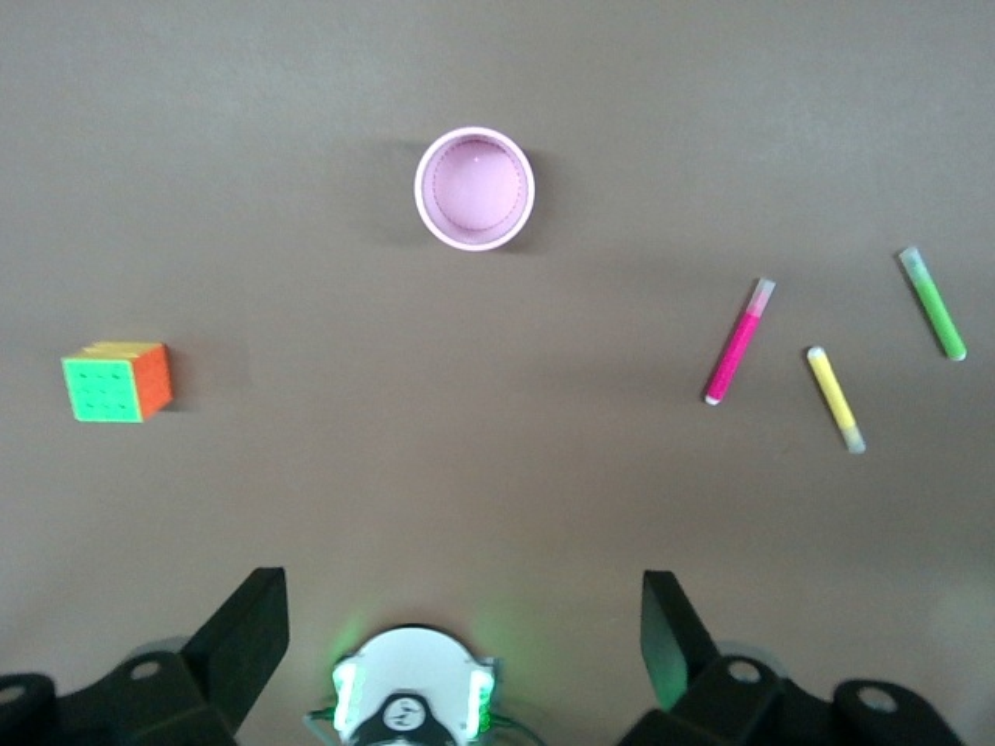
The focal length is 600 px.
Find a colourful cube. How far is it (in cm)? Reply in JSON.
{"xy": [117, 383], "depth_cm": 54.0}
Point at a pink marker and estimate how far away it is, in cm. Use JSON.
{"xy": [737, 342], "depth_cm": 59.3}
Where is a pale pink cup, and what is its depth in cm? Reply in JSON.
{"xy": [474, 188], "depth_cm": 53.7}
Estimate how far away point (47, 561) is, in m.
0.668
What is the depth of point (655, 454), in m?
0.641
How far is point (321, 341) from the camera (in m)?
0.590
